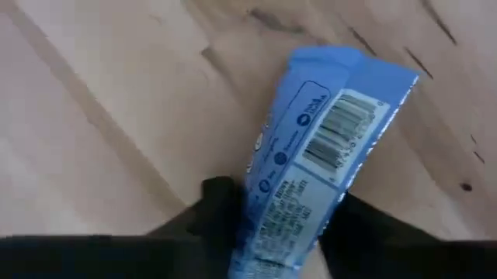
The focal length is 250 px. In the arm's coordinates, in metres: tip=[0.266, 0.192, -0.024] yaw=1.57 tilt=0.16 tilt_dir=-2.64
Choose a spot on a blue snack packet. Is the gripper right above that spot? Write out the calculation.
Blue snack packet: at (311, 163)
Spot straight below the gripper: (274, 183)
Offset right in the image ≈ 0.009 m
Offset up in the image ≈ 0.020 m
Image right, in the arm's axes = (cos(yaw), sin(yaw)) = (cos(1.57), sin(1.57)) = (0.001, 1.000)
Image up, in the arm's axes = (-sin(yaw), cos(yaw)) = (-1.000, 0.001)
Move = offset right * image right + offset up * image up = 0.009 * (0.001, 1.000) + 0.020 * (-1.000, 0.001) = (-0.020, 0.009) m
Target = tip + move = (0.266, 0.192) + (-0.020, 0.009) = (0.246, 0.201) m
Distance to move = sqrt((-0.020)^2 + 0.009^2) = 0.022 m
Lined up (within 0.02 m)? 0.022 >= 0.02, so no
